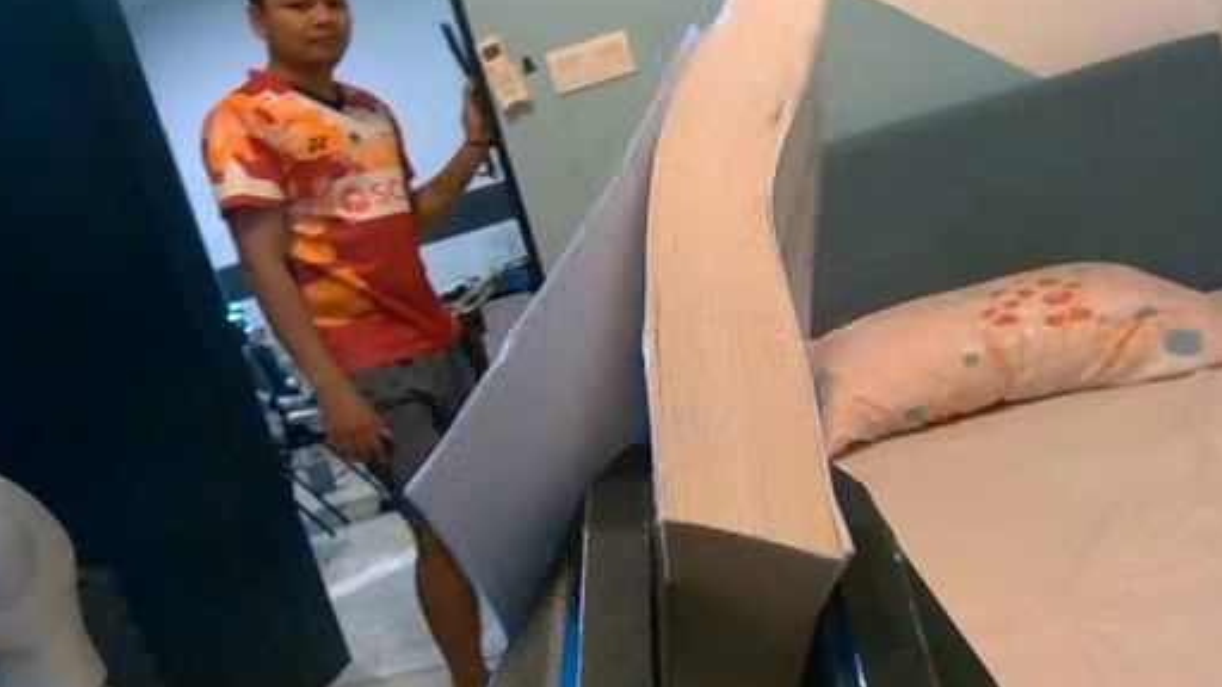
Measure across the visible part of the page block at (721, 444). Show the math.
Real span: about 1.4 cm
Opposite edges: (652, 446), (821, 442)
Span in the image = sqrt((821 - 652)^2 + (446 - 442)^2) = 169 px
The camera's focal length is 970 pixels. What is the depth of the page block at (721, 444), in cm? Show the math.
Distance = focal length * real span / span in the image = 970 * 1.4 / 169 = 8.0 cm
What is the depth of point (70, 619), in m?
0.38
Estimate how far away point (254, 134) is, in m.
1.66
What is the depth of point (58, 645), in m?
0.37
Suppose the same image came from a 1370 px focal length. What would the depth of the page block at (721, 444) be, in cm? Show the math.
Distance = focal length * real span / span in the image = 1370 * 1.4 / 169 = 11.3 cm
